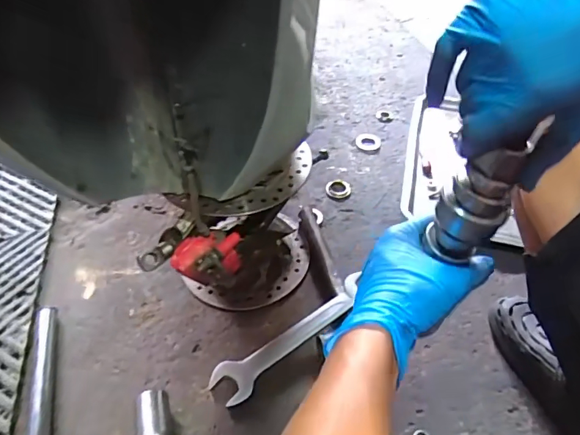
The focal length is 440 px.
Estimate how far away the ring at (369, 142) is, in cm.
101.5
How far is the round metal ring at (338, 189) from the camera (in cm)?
89.5
